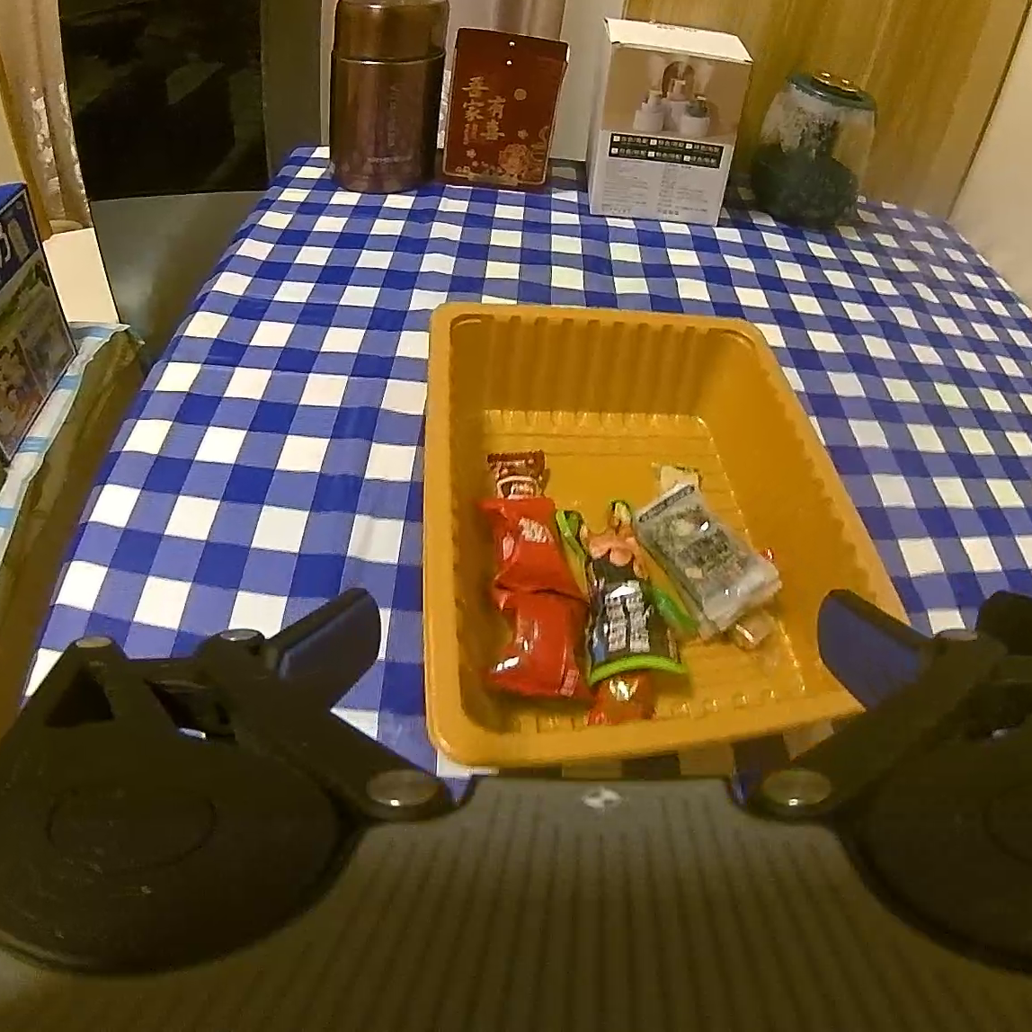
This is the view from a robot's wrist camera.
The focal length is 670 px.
which is smaller irl, the red box at <506, 107> or the grey packet at <704, 552>
a: the red box b: the grey packet
b

Getting the grey packet at <704, 552> to the brown canister means moving it which way on screen, right or left?
a: left b: right
a

Which horizontal direction in the frame leads the white box at <668, 120> to the red box at <506, 107>?
a: right b: left
b

Express, in the camera's frame, the shift needed to bring the white box at <668, 120> to the location of the green-edged dark packet at <623, 610>: left/right, up/down, forward/back.
a: right 5.3 centimeters, down 37.4 centimeters, back 27.1 centimeters b: left 5.3 centimeters, up 37.4 centimeters, back 27.1 centimeters c: left 5.3 centimeters, down 37.4 centimeters, back 27.1 centimeters d: right 5.3 centimeters, up 37.4 centimeters, back 27.1 centimeters
c

In image coordinates, must the red box at <506, 107> move up or down to reach the grey packet at <704, 552>?
a: down b: up
a

